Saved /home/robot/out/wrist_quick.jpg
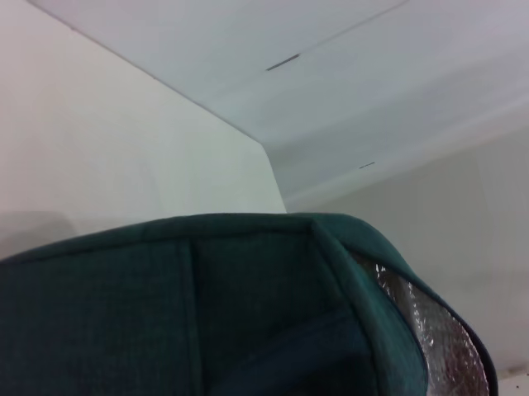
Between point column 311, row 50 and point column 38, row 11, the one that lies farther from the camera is point column 311, row 50.
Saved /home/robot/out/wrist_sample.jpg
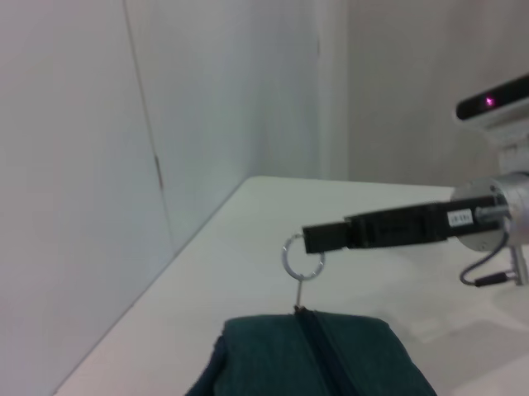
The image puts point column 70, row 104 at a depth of forty-five centimetres.
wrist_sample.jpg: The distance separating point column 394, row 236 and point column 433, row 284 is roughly twenty-one centimetres.
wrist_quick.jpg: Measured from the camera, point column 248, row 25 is forty-nine centimetres away.
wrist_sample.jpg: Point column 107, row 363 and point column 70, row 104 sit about twenty-five centimetres from each other.
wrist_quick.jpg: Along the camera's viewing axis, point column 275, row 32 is fifty-two centimetres out.
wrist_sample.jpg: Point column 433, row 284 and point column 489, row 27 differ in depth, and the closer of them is point column 433, row 284.
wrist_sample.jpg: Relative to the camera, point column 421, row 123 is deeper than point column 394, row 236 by one hundred two centimetres.
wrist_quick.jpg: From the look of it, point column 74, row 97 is thirty-eight centimetres from the camera.
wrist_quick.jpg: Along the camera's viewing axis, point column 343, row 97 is seventy-five centimetres out.
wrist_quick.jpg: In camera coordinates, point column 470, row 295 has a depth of one hundred thirty-eight centimetres.
